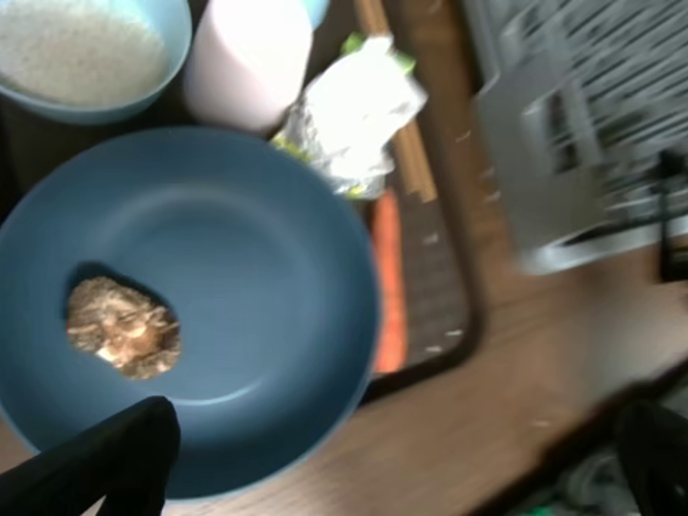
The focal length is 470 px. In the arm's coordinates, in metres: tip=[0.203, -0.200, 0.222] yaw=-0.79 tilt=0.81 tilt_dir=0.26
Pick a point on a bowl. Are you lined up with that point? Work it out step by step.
Bowl: at (179, 212)
Where the gripper would land if lowered straight down: (230, 380)
Offset right in the image ≈ -0.039 m
Offset up in the image ≈ 0.104 m
Image right, in the arm's axes = (cos(yaw), sin(yaw)) = (cos(-0.79), sin(-0.79)) = (0.704, -0.710)
Image up, in the arm's axes = (-sin(yaw), cos(yaw)) = (0.710, 0.704)
Move = offset right × image right + offset up × image up = -0.039 × (0.704, -0.710) + 0.104 × (0.710, 0.704) = (0.046, 0.101) m
Goal = tip + move = (0.203, -0.200) + (0.046, 0.101) = (0.249, -0.099) m
Length of the move = √(0.046² + 0.101²) = 0.111 m
Lined up (within 0.02 m)? 0.111 ≥ 0.02, so no
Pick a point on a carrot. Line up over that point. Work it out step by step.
Carrot: at (387, 220)
Where the gripper would land if lowered straight down: (230, 380)
Offset right in the image ≈ 0.107 m
Offset up in the image ≈ 0.121 m
Image right, in the arm's axes = (cos(yaw), sin(yaw)) = (cos(-0.79), sin(-0.79)) = (0.704, -0.710)
Image up, in the arm's axes = (-sin(yaw), cos(yaw)) = (0.710, 0.704)
Move = offset right × image right + offset up × image up = 0.107 × (0.704, -0.710) + 0.121 × (0.710, 0.704) = (0.161, 0.009) m
Goal = tip + move = (0.203, -0.200) + (0.161, 0.009) = (0.364, -0.191) m
Length of the move = √(0.161² + 0.009²) = 0.161 m
Lined up before moving (within 0.02 m)? 0.161 ≥ 0.02, so no
